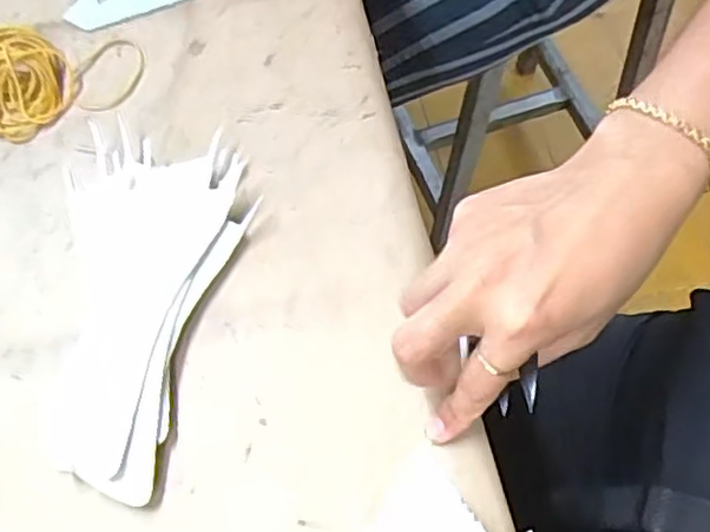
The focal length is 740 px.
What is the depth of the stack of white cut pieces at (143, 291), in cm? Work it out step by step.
Endpoints: (220, 131), (90, 488)
Physical size ≈ 19.3 cm
Apparent size = √((220 − 90)² + (488 − 131)²) = 380 px
Depth = focal length × physical size / apparent size = 740 × 19.3 / 380 = 37.6 cm
